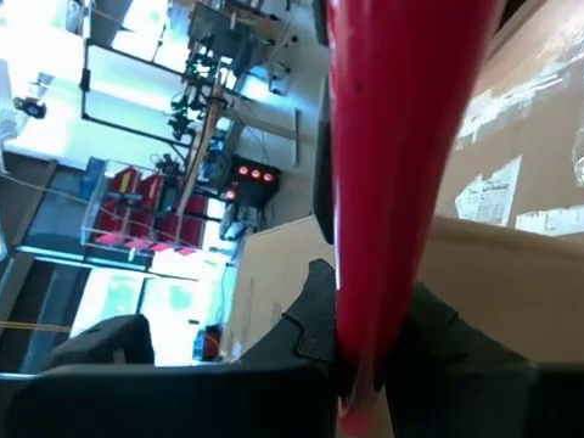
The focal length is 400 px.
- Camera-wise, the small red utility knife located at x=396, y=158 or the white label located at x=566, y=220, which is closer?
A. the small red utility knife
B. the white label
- A
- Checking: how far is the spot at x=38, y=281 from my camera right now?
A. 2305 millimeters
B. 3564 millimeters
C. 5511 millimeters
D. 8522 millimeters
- B
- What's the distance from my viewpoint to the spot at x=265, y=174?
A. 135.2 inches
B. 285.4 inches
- A
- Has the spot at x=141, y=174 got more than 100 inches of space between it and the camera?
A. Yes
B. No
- A
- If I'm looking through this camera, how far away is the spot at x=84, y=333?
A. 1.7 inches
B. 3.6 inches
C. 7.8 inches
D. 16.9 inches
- C
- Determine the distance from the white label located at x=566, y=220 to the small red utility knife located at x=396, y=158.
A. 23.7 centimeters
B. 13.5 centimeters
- A
